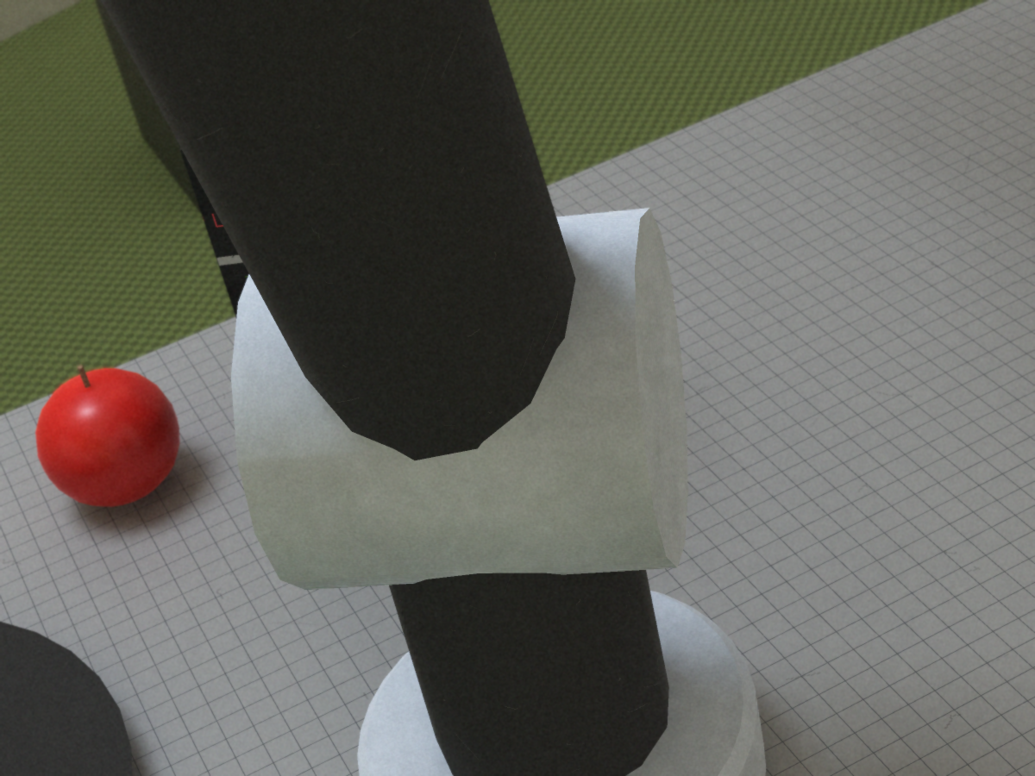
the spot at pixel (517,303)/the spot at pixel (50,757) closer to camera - the spot at pixel (517,303)
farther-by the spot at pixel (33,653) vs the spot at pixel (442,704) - 14.2 centimeters
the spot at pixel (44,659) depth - 72.9 centimeters
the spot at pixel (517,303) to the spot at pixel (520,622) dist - 12.1 centimeters
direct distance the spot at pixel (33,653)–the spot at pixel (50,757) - 5.4 centimeters
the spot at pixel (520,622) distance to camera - 55.3 centimeters
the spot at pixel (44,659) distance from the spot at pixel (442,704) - 21.0 centimeters
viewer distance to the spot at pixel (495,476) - 50.5 centimeters
